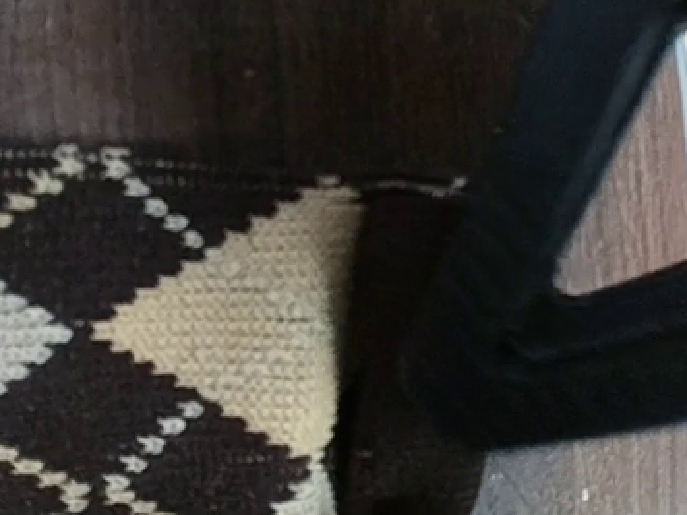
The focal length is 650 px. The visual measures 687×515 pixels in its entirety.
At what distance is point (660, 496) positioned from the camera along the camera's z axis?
0.514 ft

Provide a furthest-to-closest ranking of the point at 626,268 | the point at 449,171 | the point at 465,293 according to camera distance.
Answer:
the point at 626,268, the point at 449,171, the point at 465,293

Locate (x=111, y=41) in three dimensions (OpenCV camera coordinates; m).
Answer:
(-0.029, -0.026, 0.074)

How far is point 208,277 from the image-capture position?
7.7cm

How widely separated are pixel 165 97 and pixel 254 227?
2.0 centimetres

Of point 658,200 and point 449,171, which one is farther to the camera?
point 658,200

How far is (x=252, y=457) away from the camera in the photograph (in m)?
0.08

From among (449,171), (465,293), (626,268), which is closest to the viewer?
(465,293)

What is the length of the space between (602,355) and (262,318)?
40mm

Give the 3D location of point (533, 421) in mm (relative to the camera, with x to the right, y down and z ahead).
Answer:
(21, 19, 70)

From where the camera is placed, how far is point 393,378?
92mm

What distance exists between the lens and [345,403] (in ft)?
0.29

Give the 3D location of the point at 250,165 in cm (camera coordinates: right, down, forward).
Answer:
(-1.2, -1.2, 8.5)

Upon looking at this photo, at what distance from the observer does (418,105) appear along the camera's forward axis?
0.10 metres

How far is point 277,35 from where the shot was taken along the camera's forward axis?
0.09 m

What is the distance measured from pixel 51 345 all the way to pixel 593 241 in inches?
4.17

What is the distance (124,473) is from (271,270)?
0.100ft

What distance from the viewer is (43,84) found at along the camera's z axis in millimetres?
70

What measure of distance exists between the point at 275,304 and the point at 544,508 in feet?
0.27

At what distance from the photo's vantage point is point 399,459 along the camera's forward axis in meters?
0.10

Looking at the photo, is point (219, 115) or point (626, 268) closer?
point (219, 115)

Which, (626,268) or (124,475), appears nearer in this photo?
(124,475)

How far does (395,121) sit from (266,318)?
38 mm
